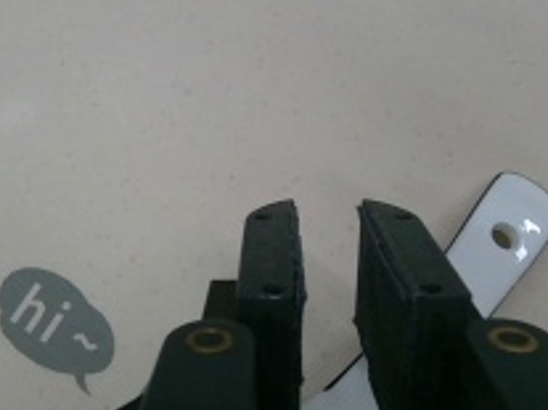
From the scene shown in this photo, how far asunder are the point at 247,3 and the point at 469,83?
6.2 cm

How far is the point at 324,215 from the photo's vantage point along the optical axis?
5.27 inches

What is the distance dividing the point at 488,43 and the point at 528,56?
0.01m

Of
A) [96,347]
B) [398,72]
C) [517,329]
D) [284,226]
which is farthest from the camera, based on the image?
[398,72]

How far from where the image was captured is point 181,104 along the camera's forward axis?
145mm

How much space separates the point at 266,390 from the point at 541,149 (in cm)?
9.8

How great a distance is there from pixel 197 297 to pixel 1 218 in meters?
0.05

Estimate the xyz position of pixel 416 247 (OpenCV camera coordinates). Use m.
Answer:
(0.021, 0.006, 0.085)

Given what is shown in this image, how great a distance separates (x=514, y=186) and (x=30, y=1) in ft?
0.44

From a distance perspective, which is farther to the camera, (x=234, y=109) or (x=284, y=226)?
(x=234, y=109)

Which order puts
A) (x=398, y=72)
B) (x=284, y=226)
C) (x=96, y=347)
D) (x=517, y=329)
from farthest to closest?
(x=398, y=72) → (x=96, y=347) → (x=284, y=226) → (x=517, y=329)

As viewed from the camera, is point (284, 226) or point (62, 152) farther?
point (62, 152)

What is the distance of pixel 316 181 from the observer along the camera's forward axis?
0.14 metres

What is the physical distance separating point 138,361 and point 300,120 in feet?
0.22

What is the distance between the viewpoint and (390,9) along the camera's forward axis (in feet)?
0.50

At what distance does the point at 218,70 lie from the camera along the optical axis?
0.15m

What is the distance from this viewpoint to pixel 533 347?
6.8 cm

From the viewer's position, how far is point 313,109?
0.14m

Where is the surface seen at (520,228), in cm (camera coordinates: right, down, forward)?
(5.6, 0.5, 13.0)

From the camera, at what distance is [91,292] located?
0.13 m

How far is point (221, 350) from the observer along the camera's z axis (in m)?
0.07

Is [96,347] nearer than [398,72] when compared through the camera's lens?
Yes

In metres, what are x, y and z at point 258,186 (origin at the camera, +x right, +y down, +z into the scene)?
(-0.004, -0.004, 0.137)
